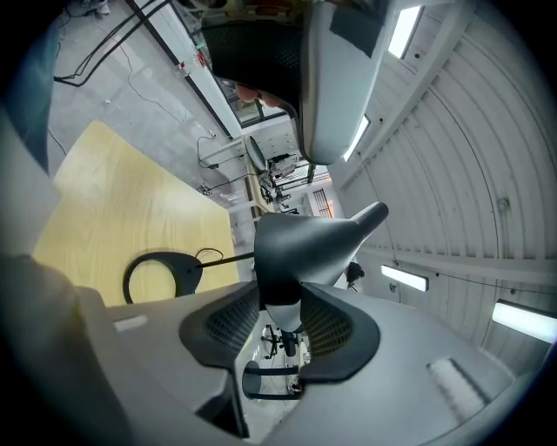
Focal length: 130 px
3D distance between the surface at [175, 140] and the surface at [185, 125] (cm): 58
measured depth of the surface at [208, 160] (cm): 245
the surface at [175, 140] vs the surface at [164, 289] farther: surface at [175, 140]
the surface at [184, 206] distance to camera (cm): 49
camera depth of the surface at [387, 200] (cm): 262
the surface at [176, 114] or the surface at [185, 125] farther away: surface at [185, 125]
